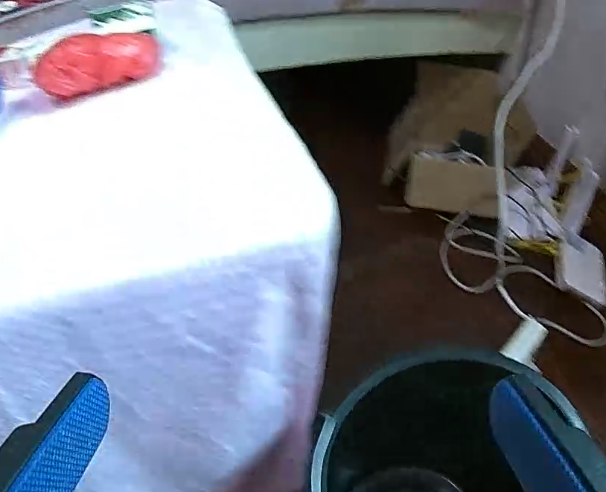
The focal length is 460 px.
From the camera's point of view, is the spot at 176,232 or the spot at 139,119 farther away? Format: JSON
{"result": "spot at 139,119"}
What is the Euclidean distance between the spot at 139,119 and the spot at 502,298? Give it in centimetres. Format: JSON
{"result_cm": 65.7}
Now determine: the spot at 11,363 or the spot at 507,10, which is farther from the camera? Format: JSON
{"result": "spot at 507,10"}
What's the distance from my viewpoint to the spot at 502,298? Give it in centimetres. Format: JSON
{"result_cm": 73.5}
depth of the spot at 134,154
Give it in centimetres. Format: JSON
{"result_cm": 26.5}
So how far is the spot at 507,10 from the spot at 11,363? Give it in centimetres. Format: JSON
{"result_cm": 104.8}
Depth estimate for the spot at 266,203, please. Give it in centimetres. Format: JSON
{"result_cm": 22.7}
